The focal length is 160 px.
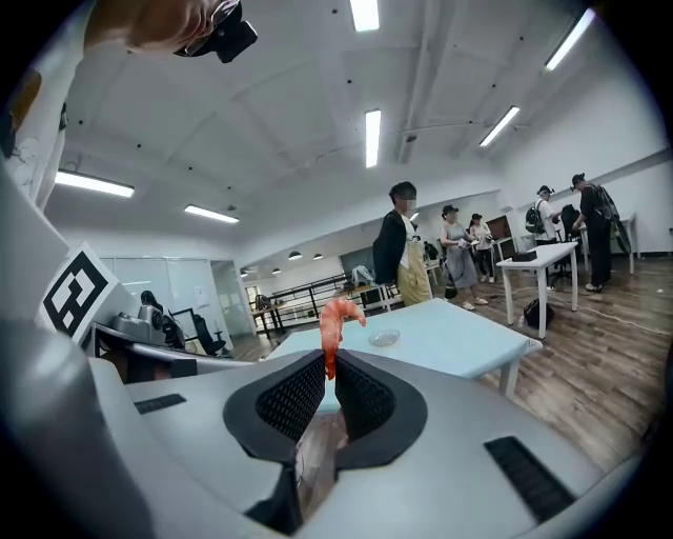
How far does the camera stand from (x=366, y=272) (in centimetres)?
286.2

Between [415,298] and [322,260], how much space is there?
428.3 cm

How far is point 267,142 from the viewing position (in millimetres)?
2224

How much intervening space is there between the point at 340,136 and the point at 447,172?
285.0cm

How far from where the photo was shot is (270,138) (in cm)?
215.9

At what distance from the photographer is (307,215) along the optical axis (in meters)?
3.761

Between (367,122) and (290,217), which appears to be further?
(290,217)

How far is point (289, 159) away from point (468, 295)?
4290mm

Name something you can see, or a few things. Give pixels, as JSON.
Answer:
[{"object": "shrimp", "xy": [333, 319]}]

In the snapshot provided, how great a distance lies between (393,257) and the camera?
1.249 metres

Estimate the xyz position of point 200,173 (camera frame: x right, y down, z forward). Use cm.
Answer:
(-247.9, -179.5, 216.9)

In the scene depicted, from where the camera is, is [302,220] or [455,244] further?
[302,220]

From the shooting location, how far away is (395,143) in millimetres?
2771

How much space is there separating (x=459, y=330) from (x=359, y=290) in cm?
217.0

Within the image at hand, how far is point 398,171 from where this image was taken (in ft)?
11.122

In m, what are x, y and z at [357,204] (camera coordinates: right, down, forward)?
(0.536, -1.533, 3.575)

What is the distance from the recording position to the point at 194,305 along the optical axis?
8.509 feet

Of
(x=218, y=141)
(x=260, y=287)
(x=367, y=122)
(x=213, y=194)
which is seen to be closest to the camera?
(x=367, y=122)
